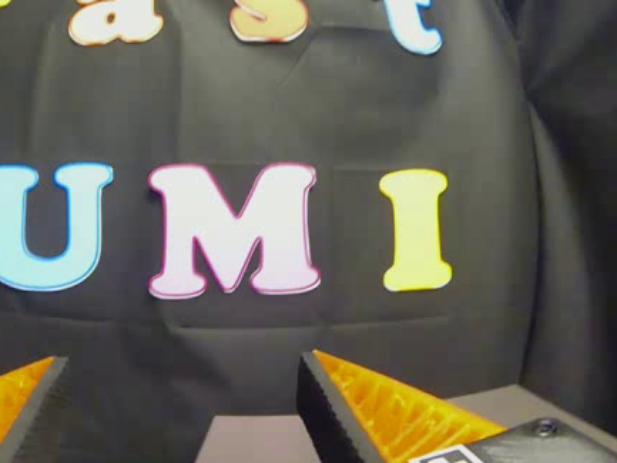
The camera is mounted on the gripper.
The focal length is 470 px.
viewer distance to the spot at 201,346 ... 0.907 m.
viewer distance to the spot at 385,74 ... 1.067 m.
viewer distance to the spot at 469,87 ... 1.097 m.
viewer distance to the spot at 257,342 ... 0.932 m.
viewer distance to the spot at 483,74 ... 1.104 m.
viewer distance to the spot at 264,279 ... 0.952 m.
